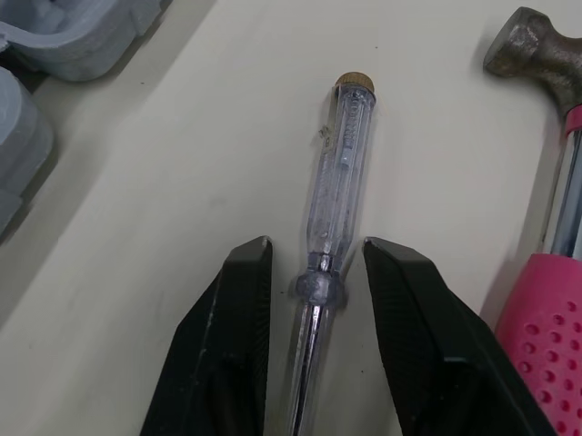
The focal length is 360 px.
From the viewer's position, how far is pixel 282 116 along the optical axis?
0.361 ft

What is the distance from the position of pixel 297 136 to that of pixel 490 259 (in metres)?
0.067

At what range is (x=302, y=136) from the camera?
0.108 metres

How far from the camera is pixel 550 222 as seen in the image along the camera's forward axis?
3.92 inches

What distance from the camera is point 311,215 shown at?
0.100m

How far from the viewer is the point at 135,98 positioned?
0.359 feet

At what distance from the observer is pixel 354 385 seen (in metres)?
0.091

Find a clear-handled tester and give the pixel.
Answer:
(341,173)

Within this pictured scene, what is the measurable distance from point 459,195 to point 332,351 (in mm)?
59

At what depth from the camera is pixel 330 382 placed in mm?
91

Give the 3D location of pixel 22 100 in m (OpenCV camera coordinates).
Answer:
(-0.067, -0.030, 0.087)

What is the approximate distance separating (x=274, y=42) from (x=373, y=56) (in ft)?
0.111

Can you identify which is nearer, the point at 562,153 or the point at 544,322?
the point at 544,322

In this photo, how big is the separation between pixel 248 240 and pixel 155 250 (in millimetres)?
26

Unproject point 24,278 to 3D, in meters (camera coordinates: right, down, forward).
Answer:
(-0.072, 0.016, 0.095)

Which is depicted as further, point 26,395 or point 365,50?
point 365,50

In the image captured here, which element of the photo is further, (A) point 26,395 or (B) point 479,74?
(B) point 479,74

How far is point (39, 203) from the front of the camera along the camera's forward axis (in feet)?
0.327
